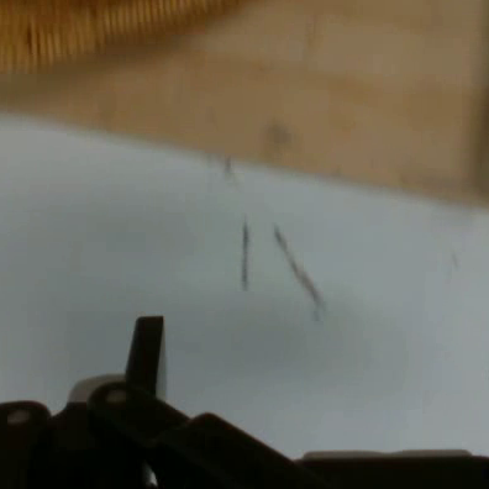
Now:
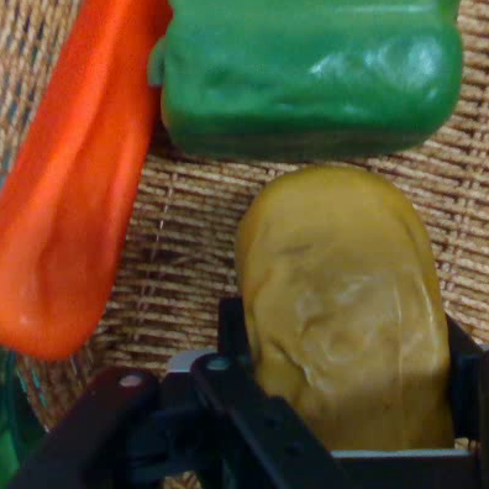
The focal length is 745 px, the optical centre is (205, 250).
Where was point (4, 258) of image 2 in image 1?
out of view
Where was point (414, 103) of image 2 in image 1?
out of view
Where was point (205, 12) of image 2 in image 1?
out of view
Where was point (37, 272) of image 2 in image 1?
out of view
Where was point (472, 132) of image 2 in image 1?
out of view
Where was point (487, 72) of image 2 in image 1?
out of view
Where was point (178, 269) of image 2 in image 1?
out of view
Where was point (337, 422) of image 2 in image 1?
out of view
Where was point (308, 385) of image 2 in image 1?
out of view
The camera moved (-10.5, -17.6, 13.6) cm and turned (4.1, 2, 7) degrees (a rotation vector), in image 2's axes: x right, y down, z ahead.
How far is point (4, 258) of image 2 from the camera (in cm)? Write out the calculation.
In image 1: out of view, so can't triangulate
Depth ≈ 20.3 cm
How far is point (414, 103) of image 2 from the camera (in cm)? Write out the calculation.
In image 1: out of view, so can't triangulate
Depth ≈ 18.8 cm
